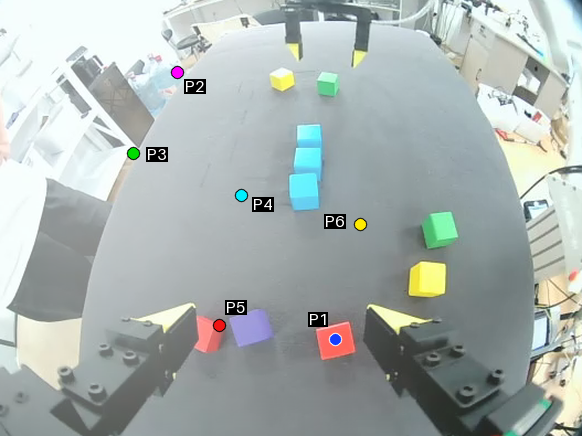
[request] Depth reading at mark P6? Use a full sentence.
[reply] In camera coordinates, mark P6 has a depth of 254 mm.
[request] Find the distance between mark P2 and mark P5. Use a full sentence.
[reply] Measured in 3D, the distance from mark P2 to mark P5 is 2144 mm.
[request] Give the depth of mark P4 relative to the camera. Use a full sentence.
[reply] The camera is separated from mark P4 by 291 mm.
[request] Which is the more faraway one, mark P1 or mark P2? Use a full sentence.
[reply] Between mark P1 and mark P2, the more distant from the lens is mark P2.
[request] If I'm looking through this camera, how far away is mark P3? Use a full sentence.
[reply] The depth of mark P3 is 1490 mm.
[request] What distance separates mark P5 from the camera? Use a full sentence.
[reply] Mark P5 lies at roughly 218 mm from the camera.
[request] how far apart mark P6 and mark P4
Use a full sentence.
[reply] The distance of mark P6 from mark P4 is about 151 mm.
